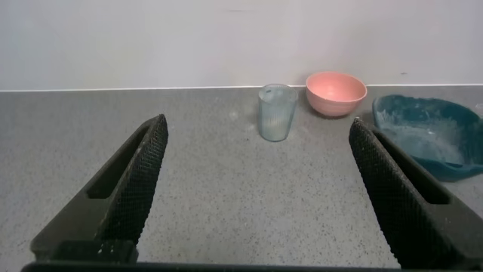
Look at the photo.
Input: I'm wondering whether the pink bowl at <336, 90> is less wide than 10 centimeters. Return a boolean.
Output: False
Input: I'm wondering whether the ribbed pale blue-green cup at <277, 95> is less wide than 13 centimeters. Return a boolean.
Output: True
Input: how long is the thing, the ribbed pale blue-green cup at <277, 95>
Measure in cm. Tell me briefly.
Output: It comes to about 12.8 centimeters.
Input: Determine the distance from the ribbed pale blue-green cup at <277, 95> to the pink bowl at <336, 90>. Measure in cm. Tell me briefly.
Output: Looks like 21.0 centimeters.
